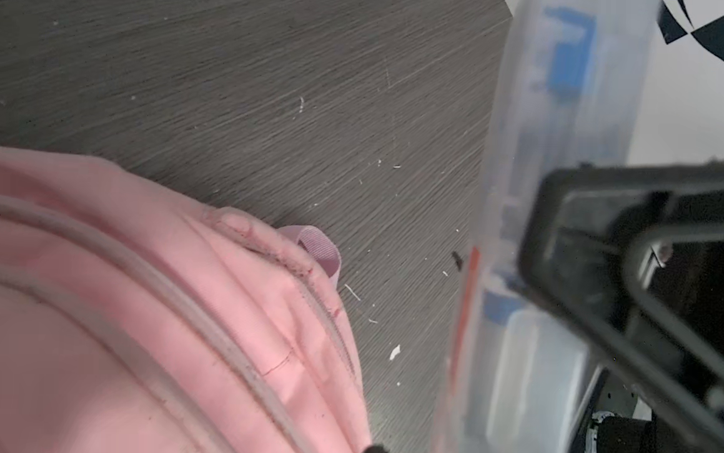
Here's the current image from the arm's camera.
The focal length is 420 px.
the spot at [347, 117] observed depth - 35 centimetres
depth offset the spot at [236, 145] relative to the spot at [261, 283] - 9 centimetres
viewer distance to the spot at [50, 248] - 17 centimetres
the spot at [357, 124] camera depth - 35 centimetres
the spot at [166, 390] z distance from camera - 15 centimetres
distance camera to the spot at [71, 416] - 14 centimetres
